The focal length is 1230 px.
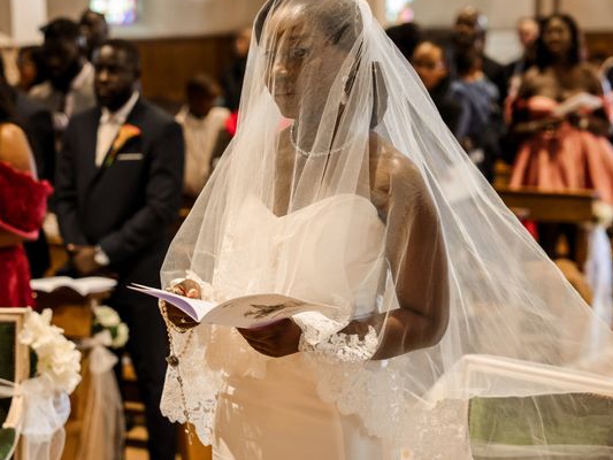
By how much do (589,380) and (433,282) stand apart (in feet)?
2.15

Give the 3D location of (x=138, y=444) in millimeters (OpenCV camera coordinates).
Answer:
(-778, 994, 5685)

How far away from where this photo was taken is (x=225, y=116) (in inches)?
307

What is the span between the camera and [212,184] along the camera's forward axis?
3.00 meters

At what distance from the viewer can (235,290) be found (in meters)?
2.71

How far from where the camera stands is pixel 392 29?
635 centimetres

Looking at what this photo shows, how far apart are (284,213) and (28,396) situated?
4.45ft

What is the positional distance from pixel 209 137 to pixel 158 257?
115 inches

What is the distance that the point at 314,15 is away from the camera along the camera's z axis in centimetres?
256

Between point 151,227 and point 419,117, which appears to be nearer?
point 419,117

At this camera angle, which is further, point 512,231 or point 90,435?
point 90,435

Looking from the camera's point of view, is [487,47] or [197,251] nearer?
[197,251]

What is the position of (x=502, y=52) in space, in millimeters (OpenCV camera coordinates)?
(2659, -2417, 16824)

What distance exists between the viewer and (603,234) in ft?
24.2

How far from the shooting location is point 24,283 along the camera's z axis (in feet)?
14.2

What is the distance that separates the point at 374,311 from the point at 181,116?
5785 mm

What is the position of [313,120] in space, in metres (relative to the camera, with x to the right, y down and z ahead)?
(0.01, -0.23, 2.63)

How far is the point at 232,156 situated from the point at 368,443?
29.2 inches

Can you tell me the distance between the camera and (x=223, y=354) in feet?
8.92

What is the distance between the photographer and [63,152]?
4.98m

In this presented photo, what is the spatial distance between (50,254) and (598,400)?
2.90 m

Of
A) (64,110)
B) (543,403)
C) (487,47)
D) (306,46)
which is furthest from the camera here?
(487,47)

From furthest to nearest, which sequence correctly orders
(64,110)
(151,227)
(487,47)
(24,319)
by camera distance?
1. (487,47)
2. (64,110)
3. (151,227)
4. (24,319)
